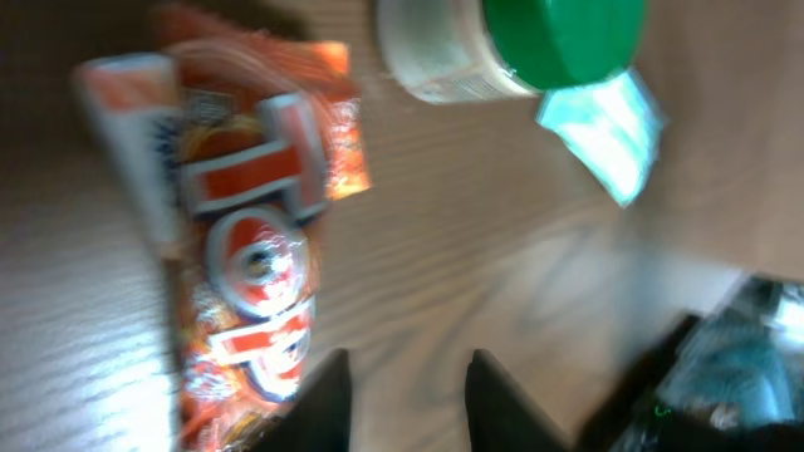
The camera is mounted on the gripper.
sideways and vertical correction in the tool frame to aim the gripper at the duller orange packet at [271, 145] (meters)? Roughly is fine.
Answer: Go 0.03 meters to the left and 0.04 meters up.
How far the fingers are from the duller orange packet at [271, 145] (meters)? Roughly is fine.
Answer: 0.07 meters from the fingertips.
